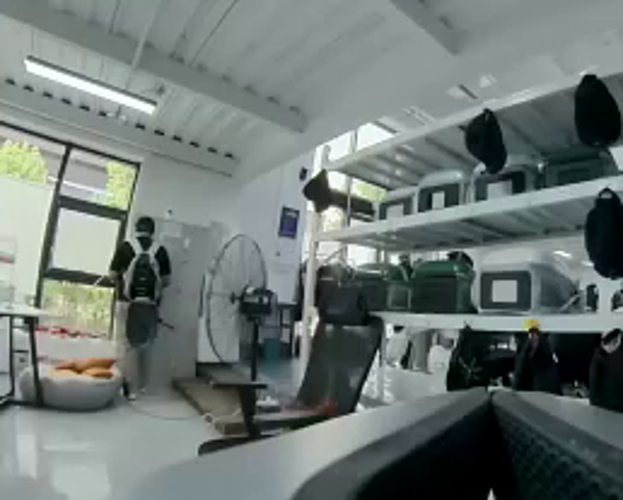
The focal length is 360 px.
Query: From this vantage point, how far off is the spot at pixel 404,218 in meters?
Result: Roughly 1.56 m.
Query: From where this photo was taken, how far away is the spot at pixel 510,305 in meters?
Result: Its depth is about 1.12 m.
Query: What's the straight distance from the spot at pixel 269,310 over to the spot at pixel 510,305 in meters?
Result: That's roughly 1.59 m.
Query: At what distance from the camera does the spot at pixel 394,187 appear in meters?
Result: Approximately 2.43 m.
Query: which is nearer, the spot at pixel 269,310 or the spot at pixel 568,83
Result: The spot at pixel 568,83 is closer to the camera.
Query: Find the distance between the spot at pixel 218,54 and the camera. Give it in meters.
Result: About 2.99 m from the camera.
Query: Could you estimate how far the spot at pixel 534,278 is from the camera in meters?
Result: Somewhere near 1.05 m.
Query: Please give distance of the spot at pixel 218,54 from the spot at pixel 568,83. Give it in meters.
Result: approx 2.83 m
